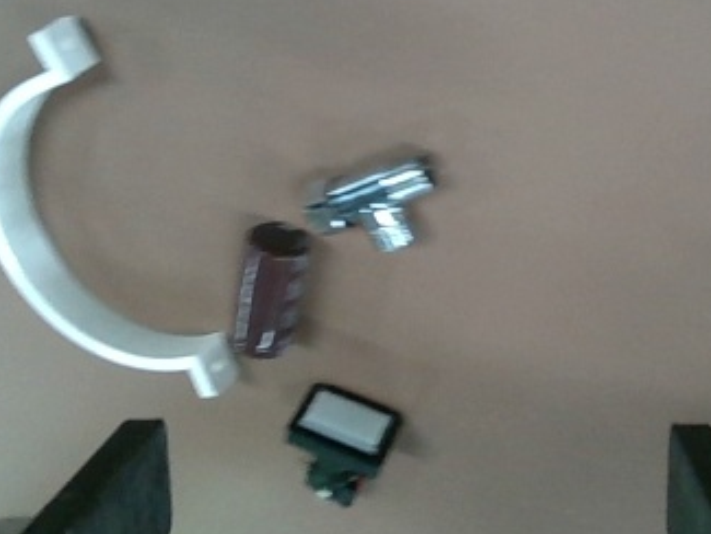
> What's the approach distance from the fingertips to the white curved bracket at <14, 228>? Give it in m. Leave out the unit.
0.271
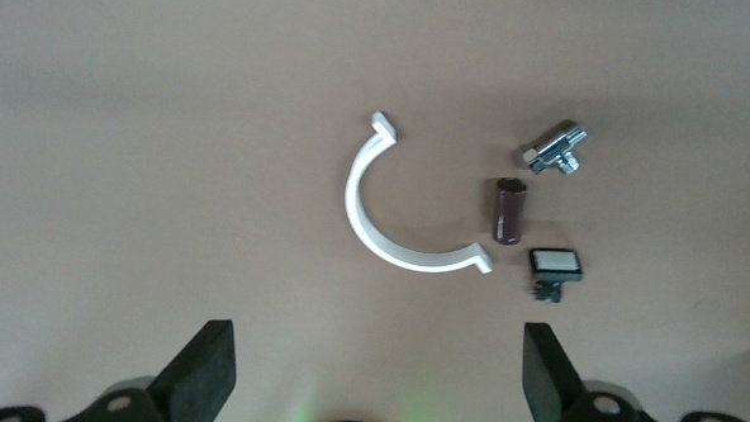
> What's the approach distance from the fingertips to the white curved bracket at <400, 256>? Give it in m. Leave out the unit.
0.343
